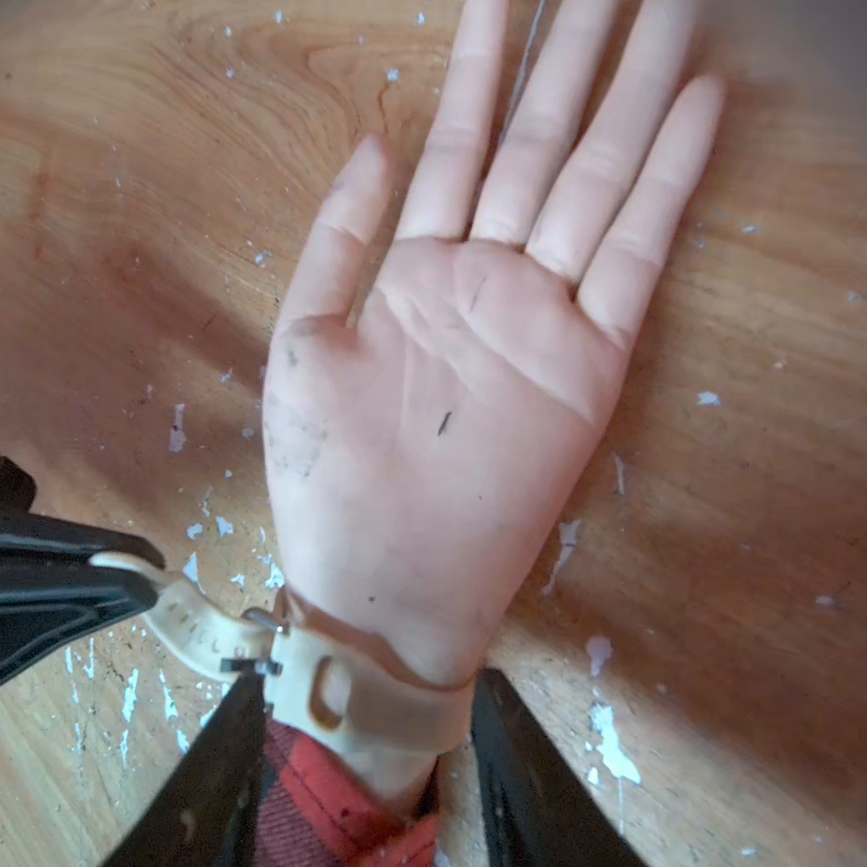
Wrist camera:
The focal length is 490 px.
Q1. If the hand keeps moving straight where it points, how far until the fingertips are level with the cream strap located at column 334, row 693? A rough figure will do. Don't use digits.
A1. eight millimetres

Q2. how should u move the fingers to reach the red sleeve located at column 324, row 826 (side, height, depth)
A rough figure will do. Don't use digits.
A2. left by ten millimetres, down by thirty-one millimetres and back by five millimetres

Q3. how far sideways is the cream strap located at column 334, row 693 from the tool tip
A rough figure will do. Don't use digits.
A3. left by nine millimetres

